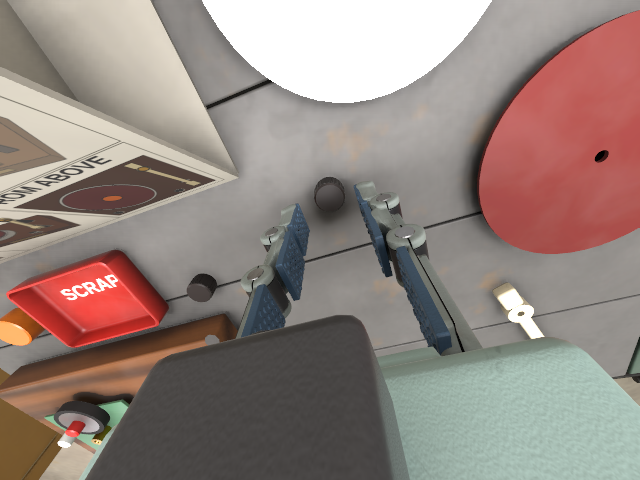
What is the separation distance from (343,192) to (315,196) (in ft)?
0.072

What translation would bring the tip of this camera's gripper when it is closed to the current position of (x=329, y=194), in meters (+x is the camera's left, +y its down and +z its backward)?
(0.000, -0.024, -0.033)

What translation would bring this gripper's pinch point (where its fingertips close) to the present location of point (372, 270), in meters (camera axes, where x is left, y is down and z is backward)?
(-0.045, 0.042, -0.091)

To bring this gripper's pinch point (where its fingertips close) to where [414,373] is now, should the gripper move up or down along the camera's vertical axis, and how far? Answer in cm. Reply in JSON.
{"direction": "down", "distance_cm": 3.4}

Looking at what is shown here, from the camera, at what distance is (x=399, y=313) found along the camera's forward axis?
11.47 inches

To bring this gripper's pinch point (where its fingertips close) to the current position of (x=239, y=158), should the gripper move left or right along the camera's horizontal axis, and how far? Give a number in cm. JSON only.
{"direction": "left", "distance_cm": 7.1}

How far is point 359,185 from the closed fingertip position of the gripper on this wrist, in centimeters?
3.0

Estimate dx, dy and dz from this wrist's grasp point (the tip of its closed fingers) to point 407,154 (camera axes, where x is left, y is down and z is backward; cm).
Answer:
(-6.1, -5.5, -3.4)

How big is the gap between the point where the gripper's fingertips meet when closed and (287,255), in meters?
0.048

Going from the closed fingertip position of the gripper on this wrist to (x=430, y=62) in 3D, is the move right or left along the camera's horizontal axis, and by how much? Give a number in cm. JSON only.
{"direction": "right", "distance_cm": 5.8}

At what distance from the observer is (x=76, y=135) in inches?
4.22

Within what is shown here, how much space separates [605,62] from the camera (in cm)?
15.9

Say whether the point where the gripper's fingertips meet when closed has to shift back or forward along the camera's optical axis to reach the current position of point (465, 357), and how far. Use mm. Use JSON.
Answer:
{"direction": "back", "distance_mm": 127}

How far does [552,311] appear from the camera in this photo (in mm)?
287

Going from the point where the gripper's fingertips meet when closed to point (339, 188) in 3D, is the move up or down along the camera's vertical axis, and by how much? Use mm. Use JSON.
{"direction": "up", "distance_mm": 28}

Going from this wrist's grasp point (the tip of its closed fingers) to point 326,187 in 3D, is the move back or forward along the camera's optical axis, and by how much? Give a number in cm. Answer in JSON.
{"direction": "forward", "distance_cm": 3.1}

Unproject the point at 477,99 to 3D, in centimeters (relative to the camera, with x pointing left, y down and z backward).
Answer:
(-11.1, -9.9, -18.6)

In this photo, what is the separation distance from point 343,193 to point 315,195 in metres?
0.022

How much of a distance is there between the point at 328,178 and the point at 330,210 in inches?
1.00

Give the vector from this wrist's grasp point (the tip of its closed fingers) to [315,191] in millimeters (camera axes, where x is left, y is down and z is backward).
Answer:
(11, -26, -34)
